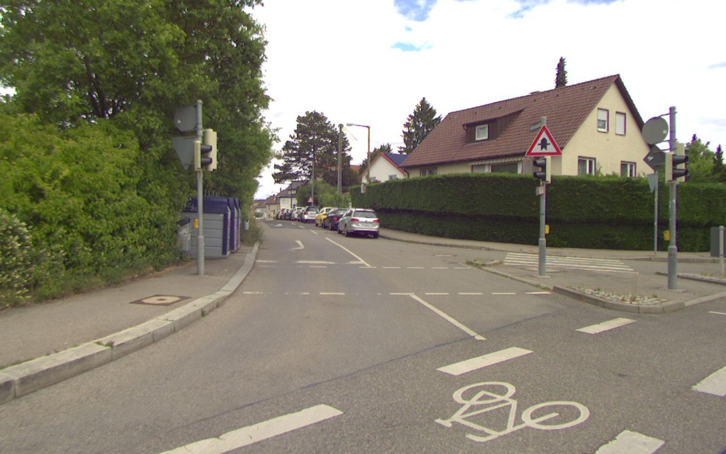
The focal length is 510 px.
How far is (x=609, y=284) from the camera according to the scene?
11.5 metres

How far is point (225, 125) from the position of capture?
18.3 meters

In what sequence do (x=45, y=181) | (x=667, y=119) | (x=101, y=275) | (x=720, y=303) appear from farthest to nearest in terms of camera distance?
(x=667, y=119) → (x=720, y=303) → (x=101, y=275) → (x=45, y=181)

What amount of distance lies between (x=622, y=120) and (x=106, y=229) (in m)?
32.0

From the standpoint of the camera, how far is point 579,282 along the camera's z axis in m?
11.6

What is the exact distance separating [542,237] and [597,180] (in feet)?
10.2

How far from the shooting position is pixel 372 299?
9.09 meters

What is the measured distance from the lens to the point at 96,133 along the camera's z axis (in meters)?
9.52

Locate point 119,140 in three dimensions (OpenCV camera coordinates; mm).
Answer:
(-4938, -1685, 9855)

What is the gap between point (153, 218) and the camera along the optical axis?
1064 cm

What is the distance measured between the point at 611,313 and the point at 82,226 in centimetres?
865

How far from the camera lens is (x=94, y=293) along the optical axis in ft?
25.0

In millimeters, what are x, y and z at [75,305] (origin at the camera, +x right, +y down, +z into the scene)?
(-3984, 1051, 6707)

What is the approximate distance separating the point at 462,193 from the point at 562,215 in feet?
14.0

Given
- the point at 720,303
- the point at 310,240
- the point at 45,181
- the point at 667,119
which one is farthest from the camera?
the point at 310,240

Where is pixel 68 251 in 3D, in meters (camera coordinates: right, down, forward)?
(-4.83, 0.39, 7.93)

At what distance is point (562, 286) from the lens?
10.7m

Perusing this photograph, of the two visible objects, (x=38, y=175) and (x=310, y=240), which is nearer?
(x=38, y=175)

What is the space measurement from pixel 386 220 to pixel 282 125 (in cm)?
1532

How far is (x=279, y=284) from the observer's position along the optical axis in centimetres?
1030

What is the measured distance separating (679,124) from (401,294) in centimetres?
702

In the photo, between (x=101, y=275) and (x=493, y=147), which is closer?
(x=101, y=275)

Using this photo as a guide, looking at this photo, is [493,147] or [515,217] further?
[493,147]
